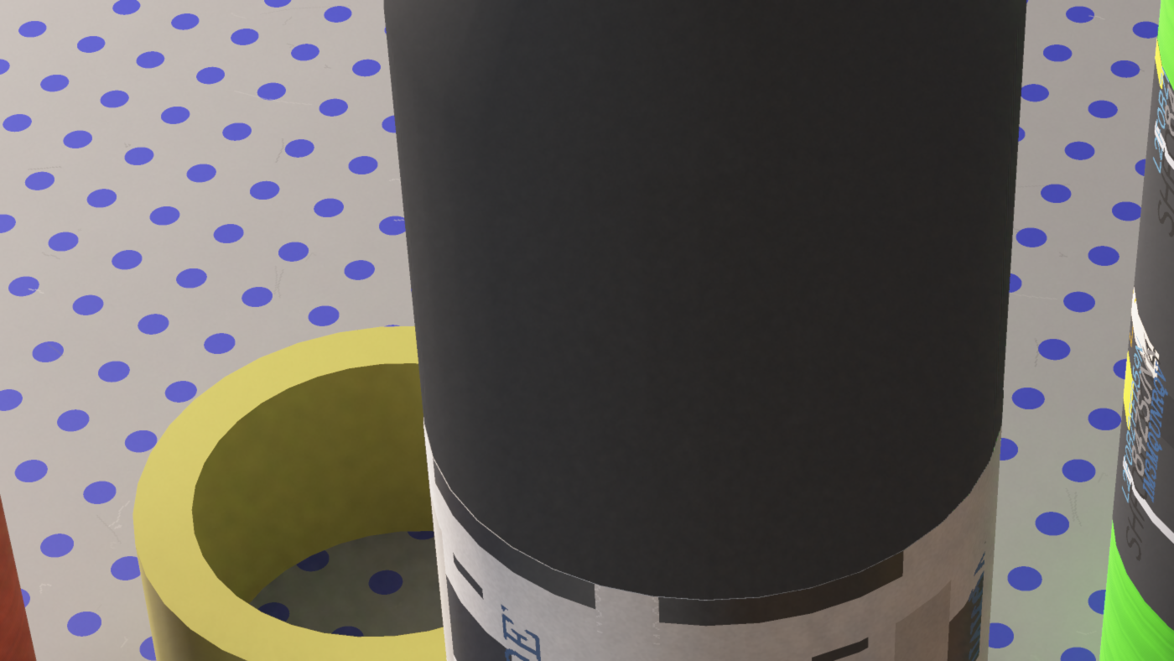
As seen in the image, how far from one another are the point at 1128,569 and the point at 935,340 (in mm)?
188

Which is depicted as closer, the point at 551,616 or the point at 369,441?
the point at 551,616

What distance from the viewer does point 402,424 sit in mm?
681

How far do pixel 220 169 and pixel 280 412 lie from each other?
0.143m

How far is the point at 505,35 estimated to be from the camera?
42.3cm

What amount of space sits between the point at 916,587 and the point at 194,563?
7.54 inches

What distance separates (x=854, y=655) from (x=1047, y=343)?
0.267 metres

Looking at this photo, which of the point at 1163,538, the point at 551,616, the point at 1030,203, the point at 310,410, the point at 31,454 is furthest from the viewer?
the point at 1030,203

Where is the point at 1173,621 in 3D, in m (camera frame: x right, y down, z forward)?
(0.109, 0.054, 0.616)

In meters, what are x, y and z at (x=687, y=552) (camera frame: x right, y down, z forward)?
(0.014, 0.031, 0.463)

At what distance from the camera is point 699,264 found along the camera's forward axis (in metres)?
0.428

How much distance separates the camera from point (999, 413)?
19.28 inches

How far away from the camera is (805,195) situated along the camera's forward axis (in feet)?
1.385

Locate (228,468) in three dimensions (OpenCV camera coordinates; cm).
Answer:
(-7.2, 2.8, 66.2)

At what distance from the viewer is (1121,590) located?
635mm

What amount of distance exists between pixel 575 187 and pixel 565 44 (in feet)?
0.061

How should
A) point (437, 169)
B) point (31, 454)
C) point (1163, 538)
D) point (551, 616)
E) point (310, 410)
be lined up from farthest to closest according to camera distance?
1. point (31, 454)
2. point (310, 410)
3. point (1163, 538)
4. point (551, 616)
5. point (437, 169)

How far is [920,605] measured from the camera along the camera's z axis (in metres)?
0.486

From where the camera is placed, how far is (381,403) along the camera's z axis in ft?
2.221

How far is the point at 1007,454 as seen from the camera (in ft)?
2.337

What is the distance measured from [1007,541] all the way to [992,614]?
2.1cm

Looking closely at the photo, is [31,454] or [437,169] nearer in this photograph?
[437,169]

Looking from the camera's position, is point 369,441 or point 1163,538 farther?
point 369,441
